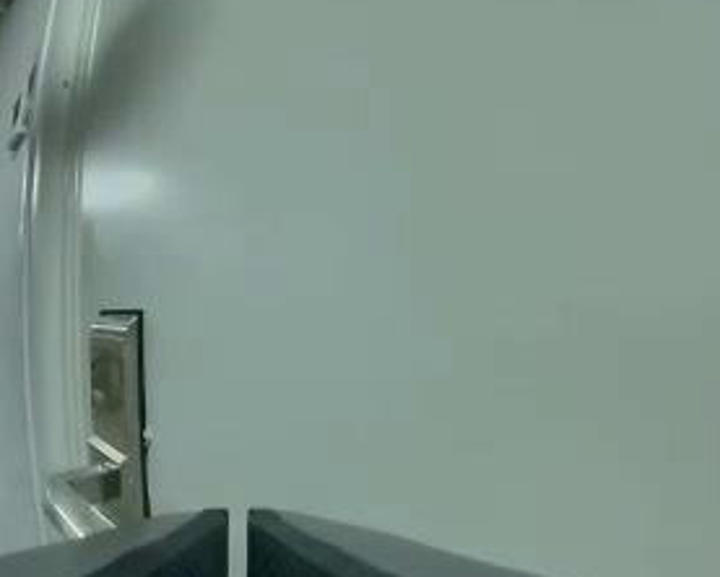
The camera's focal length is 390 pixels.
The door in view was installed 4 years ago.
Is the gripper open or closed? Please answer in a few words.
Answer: Almost fully closed
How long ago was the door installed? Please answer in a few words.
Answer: 4 years ago
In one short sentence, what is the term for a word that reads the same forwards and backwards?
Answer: Such a word is called a palindrome.
Say how far the spot at pixel (165, 495) is from the spot at pixel (178, 22). I need it in centimetres. Answer in a sentence.
Answer: A straight line from the spot at pixel (165, 495) to the spot at pixel (178, 22) would be 32.3 centimetres long.
the flat door panel seen at (583, 144) further from lens than the spot at pixel (165, 495)
Reply YES or NO.
Answer: NO.
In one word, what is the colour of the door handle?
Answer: Silver
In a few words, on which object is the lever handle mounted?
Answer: On the door
Has the spot at pixel (102, 162) got more than 40 centimetres of space between it and the camera? Reply YES or NO.
Answer: NO.
distance from camera to the lock plate seen at (118, 404)? I need it in centimetres. Answer in a sentence.
Answer: The lock plate seen at (118, 404) appears at a camera distance of 22.3 centimetres.
